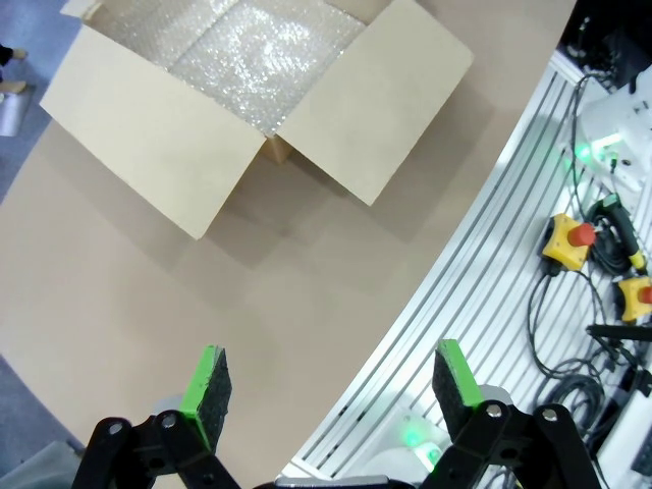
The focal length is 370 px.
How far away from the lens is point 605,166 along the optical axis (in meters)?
0.606

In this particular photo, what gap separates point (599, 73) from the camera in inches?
26.26

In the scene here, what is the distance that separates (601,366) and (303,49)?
0.799 meters

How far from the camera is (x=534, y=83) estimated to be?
18.71 inches

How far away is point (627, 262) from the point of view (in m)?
0.591

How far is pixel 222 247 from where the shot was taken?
438mm

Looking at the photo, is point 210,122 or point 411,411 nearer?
point 210,122

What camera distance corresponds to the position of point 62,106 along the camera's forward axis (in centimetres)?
36.5

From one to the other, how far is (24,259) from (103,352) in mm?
197

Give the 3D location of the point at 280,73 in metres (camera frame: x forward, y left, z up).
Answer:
(0.452, 0.059, 0.234)

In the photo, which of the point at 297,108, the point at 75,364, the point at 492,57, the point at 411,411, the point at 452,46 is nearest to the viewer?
the point at 297,108

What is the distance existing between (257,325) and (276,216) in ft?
0.435

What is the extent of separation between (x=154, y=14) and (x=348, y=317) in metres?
0.538

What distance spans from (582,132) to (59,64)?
2.041 meters

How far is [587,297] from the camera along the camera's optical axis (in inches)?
23.52

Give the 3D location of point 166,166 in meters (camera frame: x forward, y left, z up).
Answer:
(0.358, 0.167, 0.088)

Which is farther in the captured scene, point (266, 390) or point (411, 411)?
point (411, 411)

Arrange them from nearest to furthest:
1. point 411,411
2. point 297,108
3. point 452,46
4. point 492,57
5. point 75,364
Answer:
point 297,108 → point 452,46 → point 75,364 → point 492,57 → point 411,411

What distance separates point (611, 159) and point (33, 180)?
1048 mm

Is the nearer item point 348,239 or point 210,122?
point 210,122

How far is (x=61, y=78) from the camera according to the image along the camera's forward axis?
1.197ft

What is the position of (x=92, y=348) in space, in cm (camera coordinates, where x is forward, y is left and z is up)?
(41.8, 31.4, -13.3)

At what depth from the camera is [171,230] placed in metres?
0.437
